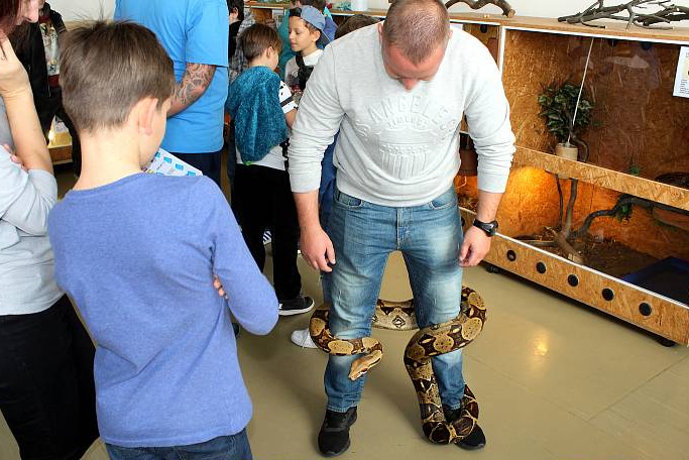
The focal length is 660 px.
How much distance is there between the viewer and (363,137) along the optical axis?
2214 mm

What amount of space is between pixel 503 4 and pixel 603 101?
820 mm

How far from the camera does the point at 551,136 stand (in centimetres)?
392

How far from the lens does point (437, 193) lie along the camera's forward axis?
7.63ft

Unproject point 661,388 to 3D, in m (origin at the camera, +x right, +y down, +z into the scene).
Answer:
(1.43, 0.72, 3.00)

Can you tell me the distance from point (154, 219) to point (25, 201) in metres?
0.41

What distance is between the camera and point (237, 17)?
485 cm

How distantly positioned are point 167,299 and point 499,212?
3173 millimetres

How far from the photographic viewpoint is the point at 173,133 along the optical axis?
290cm

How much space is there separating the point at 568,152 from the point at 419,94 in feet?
6.43

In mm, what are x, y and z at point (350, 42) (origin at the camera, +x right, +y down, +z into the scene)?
(19, -613, 2166)

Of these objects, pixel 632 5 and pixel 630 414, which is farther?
pixel 632 5

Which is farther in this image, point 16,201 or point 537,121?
point 537,121

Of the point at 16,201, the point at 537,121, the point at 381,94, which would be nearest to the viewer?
the point at 16,201

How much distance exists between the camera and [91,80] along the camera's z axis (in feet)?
4.08

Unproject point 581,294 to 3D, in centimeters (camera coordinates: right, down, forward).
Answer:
(132, 36, 370)

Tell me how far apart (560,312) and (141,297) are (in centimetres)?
291

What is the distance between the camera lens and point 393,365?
3.16 meters

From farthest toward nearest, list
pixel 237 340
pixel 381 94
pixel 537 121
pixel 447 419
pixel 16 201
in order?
pixel 537 121, pixel 237 340, pixel 447 419, pixel 381 94, pixel 16 201

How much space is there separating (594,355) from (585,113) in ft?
4.61

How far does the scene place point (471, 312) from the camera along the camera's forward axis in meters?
2.56

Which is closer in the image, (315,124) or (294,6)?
(315,124)

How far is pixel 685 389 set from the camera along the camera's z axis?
3.00m
